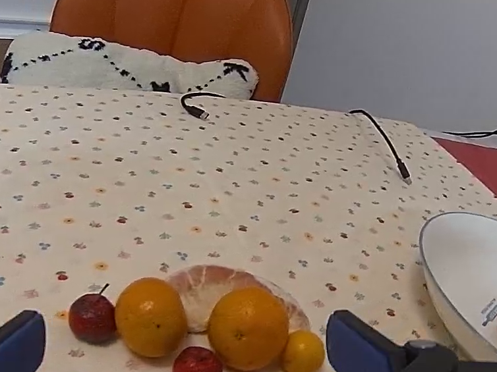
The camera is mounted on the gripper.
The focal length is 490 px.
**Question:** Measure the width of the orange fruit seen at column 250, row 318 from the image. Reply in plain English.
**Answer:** 40 millimeters, roughly.

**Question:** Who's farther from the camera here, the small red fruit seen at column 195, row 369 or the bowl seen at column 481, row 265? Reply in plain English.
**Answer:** It's the bowl.

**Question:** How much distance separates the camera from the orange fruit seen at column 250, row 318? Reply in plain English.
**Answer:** It's 232 millimeters away.

